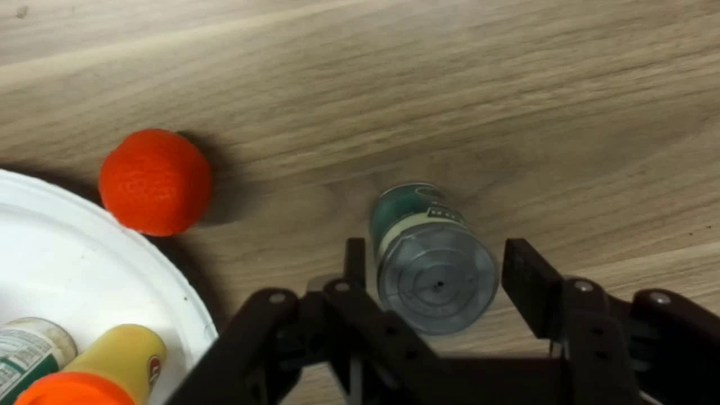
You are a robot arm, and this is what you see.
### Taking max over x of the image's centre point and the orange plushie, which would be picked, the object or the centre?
The centre.

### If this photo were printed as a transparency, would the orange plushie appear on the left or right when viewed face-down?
Right.

